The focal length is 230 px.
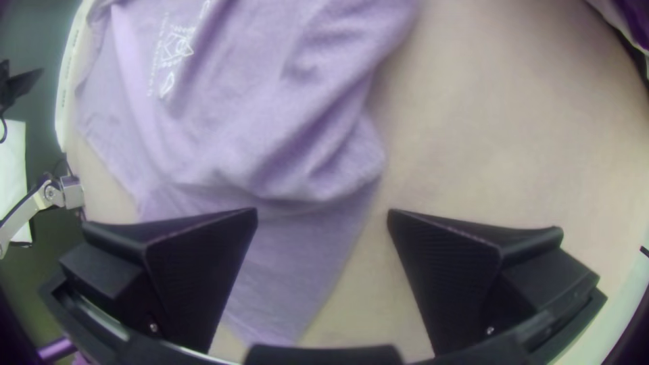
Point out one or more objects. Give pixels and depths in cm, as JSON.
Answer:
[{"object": "cloth", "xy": [271, 263], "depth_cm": 13.9}]

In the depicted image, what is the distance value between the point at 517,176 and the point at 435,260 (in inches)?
2.74

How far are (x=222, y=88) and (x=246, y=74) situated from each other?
2.1 cm

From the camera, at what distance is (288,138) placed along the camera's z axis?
0.334 feet

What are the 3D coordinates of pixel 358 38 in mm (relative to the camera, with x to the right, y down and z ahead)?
(16, -56, 102)

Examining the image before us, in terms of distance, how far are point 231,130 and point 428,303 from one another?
13.2cm

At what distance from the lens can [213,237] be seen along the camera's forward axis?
2.70 inches

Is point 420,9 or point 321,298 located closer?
point 420,9

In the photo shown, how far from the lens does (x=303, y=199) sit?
11.1cm

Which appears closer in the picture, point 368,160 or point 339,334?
point 368,160

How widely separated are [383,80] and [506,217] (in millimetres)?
99

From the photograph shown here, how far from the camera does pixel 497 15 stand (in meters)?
0.082

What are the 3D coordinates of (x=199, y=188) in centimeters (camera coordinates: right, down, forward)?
(-8.0, 2.1, 13.2)

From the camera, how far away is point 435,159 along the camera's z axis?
0.103 m

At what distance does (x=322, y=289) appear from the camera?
0.129m

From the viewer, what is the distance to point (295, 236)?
13.0cm

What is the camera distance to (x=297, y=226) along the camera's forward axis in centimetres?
12.9
